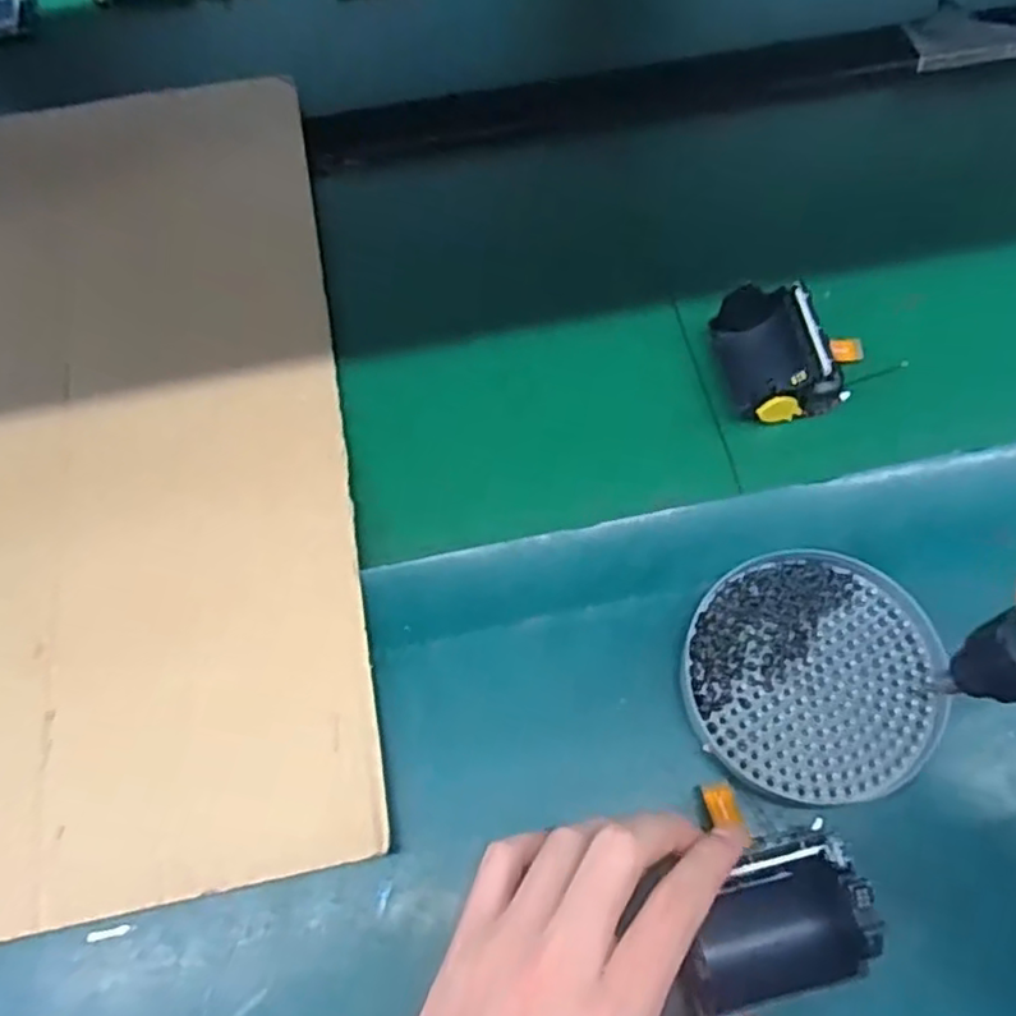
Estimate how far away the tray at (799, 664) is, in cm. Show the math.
Opposite edges: (682, 695), (949, 695)
Physical size ≈ 12.3 cm
Size in pixels = 949 - 682 = 267 px
Focal length ≈ 800 px
Depth = focal length * physical size / size in pixels = 800 * 12.3 / 267 = 36.9 cm
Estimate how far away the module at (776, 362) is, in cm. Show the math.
Opposite edges: (711, 353), (863, 353)
Physical size ≈ 8.4 cm
Size in pixels = 863 - 711 = 152 px
Depth = focal length * physical size / size in pixels = 800 * 8.4 / 152 = 44.2 cm
